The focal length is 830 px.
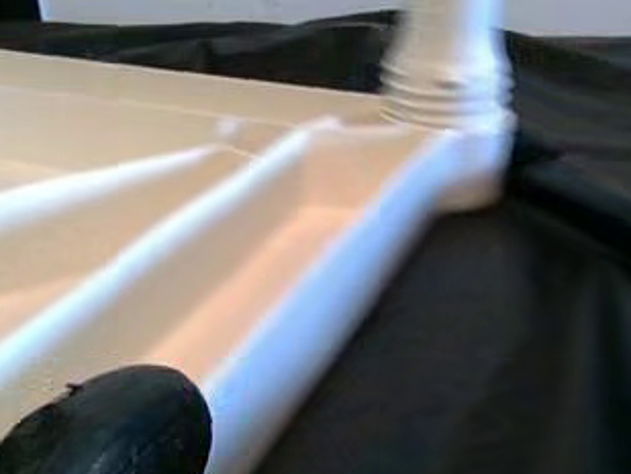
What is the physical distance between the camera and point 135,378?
9.0 centimetres

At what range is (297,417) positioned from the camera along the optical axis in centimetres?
20.4

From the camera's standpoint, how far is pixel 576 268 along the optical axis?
29.5cm

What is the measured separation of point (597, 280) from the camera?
28.2cm

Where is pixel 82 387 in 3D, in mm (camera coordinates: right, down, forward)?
(-24, 16, 87)

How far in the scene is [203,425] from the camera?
0.324ft

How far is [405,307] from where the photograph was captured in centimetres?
26.6

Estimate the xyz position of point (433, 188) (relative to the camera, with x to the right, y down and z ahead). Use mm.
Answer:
(44, -18, 307)

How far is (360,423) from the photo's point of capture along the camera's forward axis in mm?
203

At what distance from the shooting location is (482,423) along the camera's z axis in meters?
0.204

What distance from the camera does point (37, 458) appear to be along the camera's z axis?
7.1 cm

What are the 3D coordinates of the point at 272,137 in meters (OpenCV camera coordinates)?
(-0.016, -0.037, 0.320)
